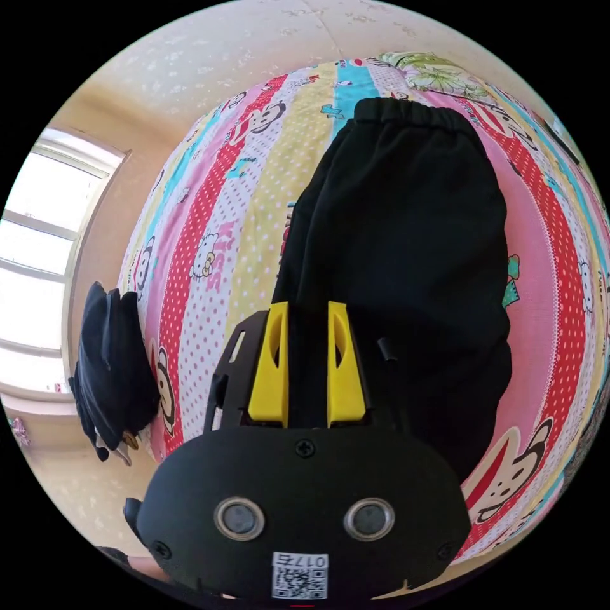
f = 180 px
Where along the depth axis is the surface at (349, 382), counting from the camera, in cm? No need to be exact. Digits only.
7
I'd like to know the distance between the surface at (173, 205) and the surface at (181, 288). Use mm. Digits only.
277
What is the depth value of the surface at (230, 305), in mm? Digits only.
205
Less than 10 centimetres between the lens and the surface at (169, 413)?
nope
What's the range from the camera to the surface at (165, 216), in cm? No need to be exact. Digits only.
34
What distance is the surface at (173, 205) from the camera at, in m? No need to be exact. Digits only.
0.33
